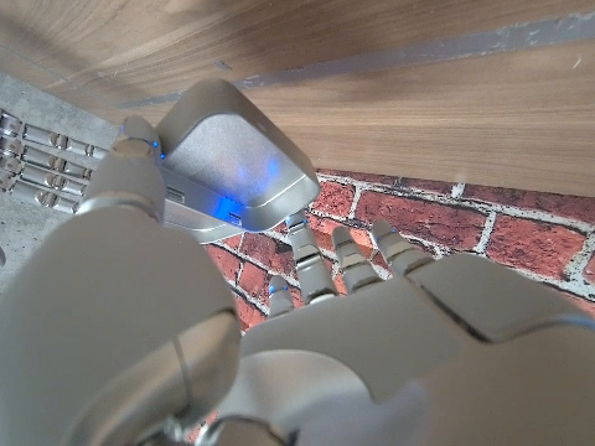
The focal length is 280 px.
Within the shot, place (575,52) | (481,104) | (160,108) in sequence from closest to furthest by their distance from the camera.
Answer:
(575,52)
(481,104)
(160,108)

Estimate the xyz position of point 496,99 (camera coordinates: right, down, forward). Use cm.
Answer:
(15.3, -8.8, 22.4)

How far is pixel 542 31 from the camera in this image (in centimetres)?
16.3

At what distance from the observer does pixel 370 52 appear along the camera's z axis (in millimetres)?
213

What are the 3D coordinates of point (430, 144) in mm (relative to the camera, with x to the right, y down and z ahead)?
(151, -82, 325)

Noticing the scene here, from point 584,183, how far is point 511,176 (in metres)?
0.061

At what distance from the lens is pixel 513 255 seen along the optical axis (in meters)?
0.363

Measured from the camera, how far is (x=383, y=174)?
467 mm

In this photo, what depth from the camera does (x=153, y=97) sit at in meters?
0.443

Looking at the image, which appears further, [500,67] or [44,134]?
[44,134]

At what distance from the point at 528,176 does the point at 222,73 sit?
0.363 m

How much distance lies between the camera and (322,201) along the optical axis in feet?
1.752

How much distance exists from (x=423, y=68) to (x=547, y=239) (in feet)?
0.906

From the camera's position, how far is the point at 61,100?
0.665 metres

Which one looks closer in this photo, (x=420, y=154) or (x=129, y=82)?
(x=420, y=154)

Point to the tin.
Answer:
(224,151)

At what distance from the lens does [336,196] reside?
20.49 inches

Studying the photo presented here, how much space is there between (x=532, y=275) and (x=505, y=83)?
249 millimetres
